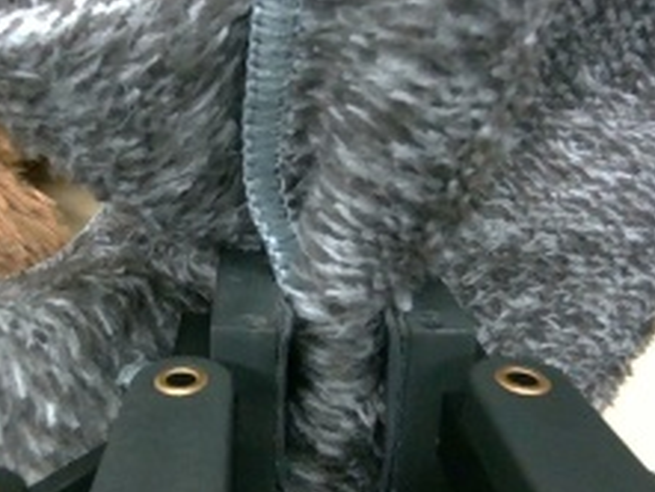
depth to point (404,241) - 0.082 m
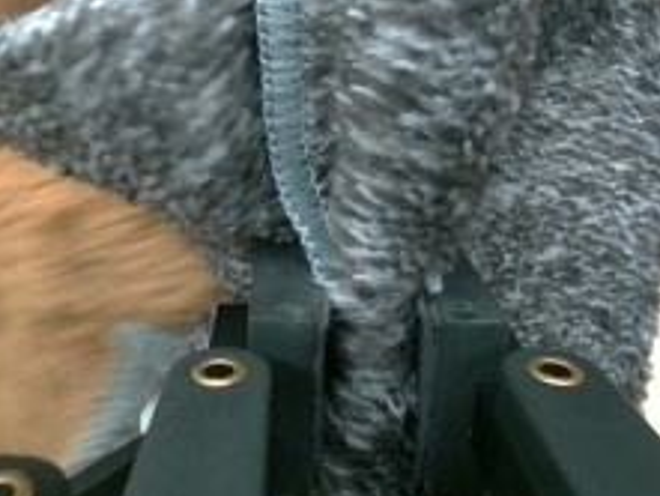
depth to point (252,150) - 0.087 m
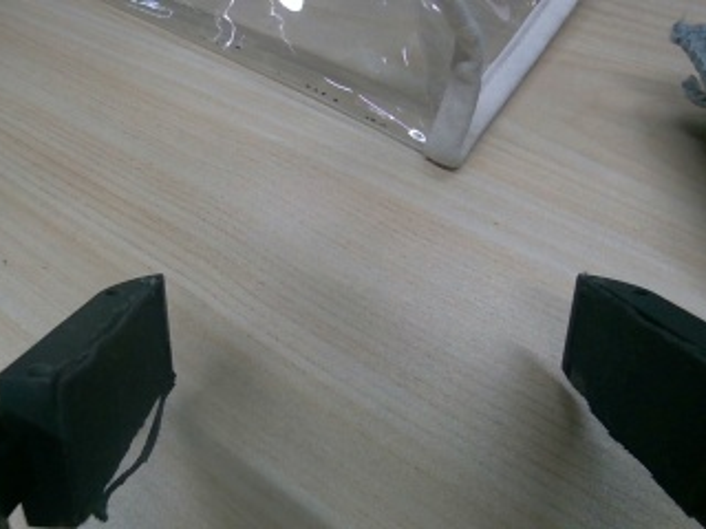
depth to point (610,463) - 0.099 m
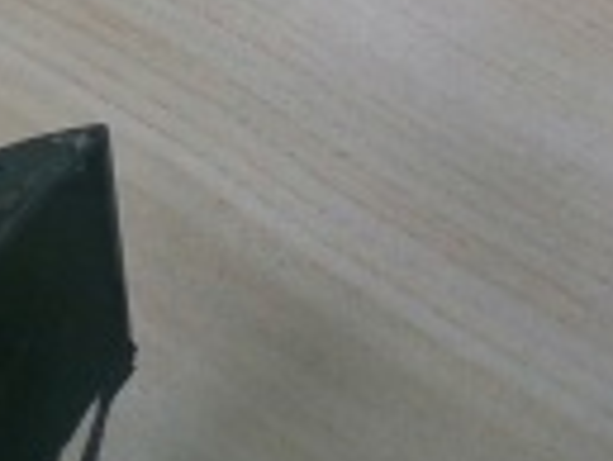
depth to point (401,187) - 0.122 m
